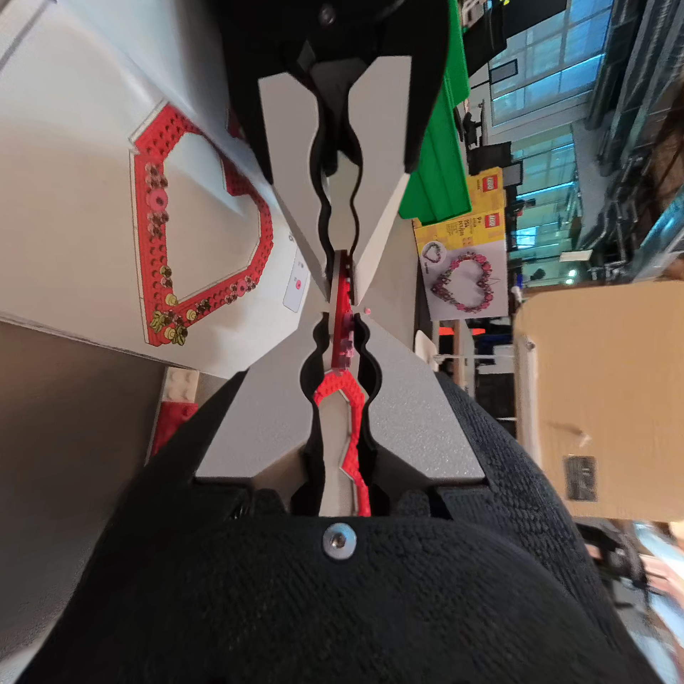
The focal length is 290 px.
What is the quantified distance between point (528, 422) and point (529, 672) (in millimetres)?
470

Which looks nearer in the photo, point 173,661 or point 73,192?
point 173,661

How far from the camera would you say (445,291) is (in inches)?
21.53

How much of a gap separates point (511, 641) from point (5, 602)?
0.145 metres

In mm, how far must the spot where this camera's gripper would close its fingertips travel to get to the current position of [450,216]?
357

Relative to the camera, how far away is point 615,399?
1.356 feet

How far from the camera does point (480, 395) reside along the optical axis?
2.613m

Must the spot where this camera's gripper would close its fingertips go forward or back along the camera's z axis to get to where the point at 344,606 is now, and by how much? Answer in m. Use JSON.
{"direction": "back", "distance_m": 0.110}

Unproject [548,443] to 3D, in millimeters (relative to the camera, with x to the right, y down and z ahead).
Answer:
(315, 155, 437)

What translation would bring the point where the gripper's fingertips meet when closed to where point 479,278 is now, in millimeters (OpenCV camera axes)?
(243, -99, 354)

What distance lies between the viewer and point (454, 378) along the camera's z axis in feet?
5.326

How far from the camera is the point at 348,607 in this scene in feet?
0.140

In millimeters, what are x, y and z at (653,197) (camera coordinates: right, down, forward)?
(5187, -2402, 4783)

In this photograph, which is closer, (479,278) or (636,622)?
(479,278)

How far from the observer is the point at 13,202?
9.5 cm

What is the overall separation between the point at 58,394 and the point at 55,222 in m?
0.062

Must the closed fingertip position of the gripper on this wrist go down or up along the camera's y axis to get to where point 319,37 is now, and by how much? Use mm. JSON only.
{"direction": "up", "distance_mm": 108}

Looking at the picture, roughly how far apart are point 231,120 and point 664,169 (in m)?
7.204

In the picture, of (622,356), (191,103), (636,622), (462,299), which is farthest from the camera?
(636,622)

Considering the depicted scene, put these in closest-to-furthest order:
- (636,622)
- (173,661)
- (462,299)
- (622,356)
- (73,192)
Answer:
(173,661) < (73,192) < (622,356) < (462,299) < (636,622)

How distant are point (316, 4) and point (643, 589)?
73.56 inches

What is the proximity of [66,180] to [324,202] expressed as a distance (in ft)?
0.324

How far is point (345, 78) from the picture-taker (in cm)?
13.2

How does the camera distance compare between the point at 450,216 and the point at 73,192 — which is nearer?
the point at 73,192

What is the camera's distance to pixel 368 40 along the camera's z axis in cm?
11.3

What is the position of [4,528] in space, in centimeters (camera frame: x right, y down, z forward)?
(-10.7, 5.9, 9.1)

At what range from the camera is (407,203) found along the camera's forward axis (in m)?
0.415
